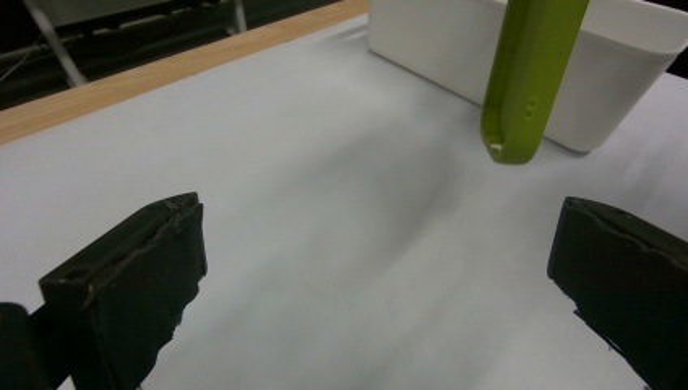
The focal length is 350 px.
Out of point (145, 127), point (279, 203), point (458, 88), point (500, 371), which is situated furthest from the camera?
point (458, 88)

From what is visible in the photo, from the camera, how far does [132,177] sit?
27.1 centimetres

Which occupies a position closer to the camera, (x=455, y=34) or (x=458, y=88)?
(x=455, y=34)

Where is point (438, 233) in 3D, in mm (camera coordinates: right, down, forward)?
(66, 26, 244)

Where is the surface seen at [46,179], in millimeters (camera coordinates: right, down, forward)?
(-228, -12, 268)

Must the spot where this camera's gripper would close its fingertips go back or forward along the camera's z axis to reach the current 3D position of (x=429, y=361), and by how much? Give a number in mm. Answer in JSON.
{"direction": "forward", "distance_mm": 74}

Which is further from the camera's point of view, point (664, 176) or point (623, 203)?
point (664, 176)

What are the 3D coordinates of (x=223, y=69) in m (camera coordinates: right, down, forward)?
(-0.133, -0.139, 0.386)

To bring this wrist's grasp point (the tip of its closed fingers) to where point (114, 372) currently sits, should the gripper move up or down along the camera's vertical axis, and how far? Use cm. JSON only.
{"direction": "down", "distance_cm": 2.2}

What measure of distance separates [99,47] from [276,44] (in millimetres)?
1724

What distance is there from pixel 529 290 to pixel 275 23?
1.576 ft

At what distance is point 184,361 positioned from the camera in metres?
0.183

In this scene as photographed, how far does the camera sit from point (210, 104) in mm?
339

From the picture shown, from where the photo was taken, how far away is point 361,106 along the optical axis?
34.4 centimetres

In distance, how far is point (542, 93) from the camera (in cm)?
13.8

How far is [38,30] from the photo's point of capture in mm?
1289

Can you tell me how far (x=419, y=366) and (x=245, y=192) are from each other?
166mm

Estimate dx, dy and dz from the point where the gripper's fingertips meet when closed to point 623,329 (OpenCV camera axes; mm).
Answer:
(46, 19, -44)

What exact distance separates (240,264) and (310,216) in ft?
0.187

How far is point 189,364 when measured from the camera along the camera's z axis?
0.183 m

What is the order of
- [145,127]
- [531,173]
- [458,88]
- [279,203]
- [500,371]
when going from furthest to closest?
[458,88], [145,127], [531,173], [279,203], [500,371]

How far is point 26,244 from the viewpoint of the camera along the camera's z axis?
229 mm

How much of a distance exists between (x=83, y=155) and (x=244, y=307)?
20.2 cm

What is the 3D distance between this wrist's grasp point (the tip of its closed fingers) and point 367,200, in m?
0.148

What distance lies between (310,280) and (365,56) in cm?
29.6

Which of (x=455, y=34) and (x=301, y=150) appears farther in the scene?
(x=455, y=34)

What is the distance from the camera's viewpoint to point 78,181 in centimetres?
26.7
